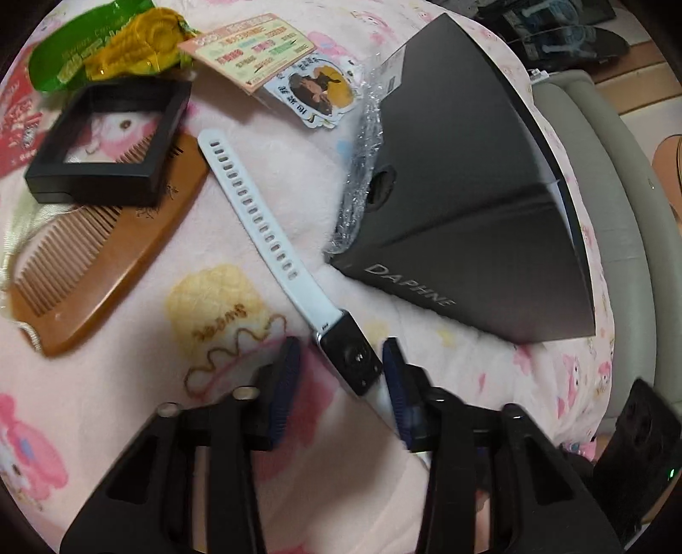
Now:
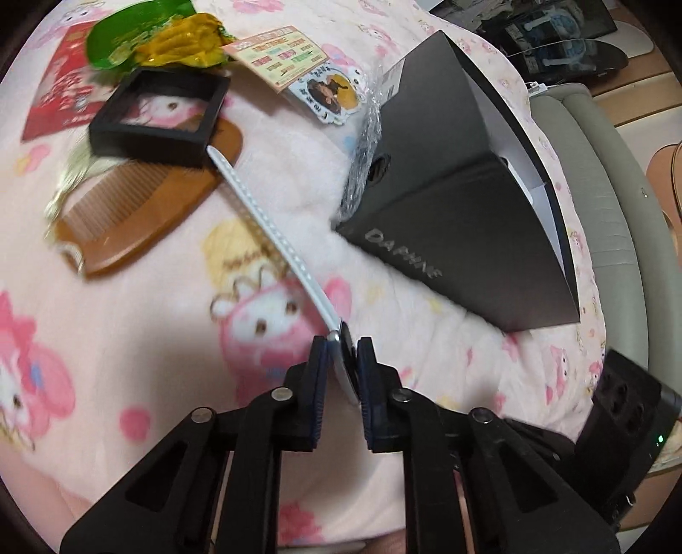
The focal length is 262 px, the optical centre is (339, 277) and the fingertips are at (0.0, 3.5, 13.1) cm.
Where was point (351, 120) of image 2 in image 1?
[345, 121]
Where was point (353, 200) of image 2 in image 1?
[350, 227]
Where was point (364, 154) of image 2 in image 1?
[362, 164]
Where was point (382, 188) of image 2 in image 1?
[386, 215]
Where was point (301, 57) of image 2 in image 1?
[282, 48]
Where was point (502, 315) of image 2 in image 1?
[515, 332]
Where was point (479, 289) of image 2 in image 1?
[493, 310]
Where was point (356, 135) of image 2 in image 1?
[351, 139]
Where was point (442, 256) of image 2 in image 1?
[455, 282]
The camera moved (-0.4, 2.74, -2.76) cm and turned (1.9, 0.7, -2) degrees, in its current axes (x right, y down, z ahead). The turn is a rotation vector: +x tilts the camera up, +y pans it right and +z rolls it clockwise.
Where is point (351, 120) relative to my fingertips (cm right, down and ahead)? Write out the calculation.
Same point in image 1: (345, 121)
Lens distortion: too large to triangulate
Depth ≈ 18.3 cm
Right of the camera ≈ 1.0 cm
Down from the camera ≈ -12.6 cm
Offset = (right, down, depth) − fingertips = (1.0, -12.6, 18.3) − (0.0, 3.5, 13.1) = (1.0, -16.1, 5.2) cm
Between the fingers? no
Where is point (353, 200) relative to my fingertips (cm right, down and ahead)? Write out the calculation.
Same point in image 1: (350, 227)
Lens distortion: small
Corrected for the turn = (350, 227) rotated by (-1.9, -0.7, 2) degrees = (348, 236)
Parallax in y = 236 − 200 = 36 px
Pixels from centre = 236 − 277 = -41 px
Depth = (focal length × move down − pixels from centre × move ahead) / parallax = (262 × 2.74 − (-41) × (-2.76)) / 36 = (717.88 − 113.16) / 36 = 604.72 / 36 = 16.8 cm
Right of the camera ≈ 0.9 cm
Down from the camera ≈ -5.1 cm
Offset = (right, down, depth) − fingertips = (0.9, -5.1, 16.8) − (0.0, 3.5, 13.1) = (0.9, -8.6, 3.7) cm
Between the fingers? no
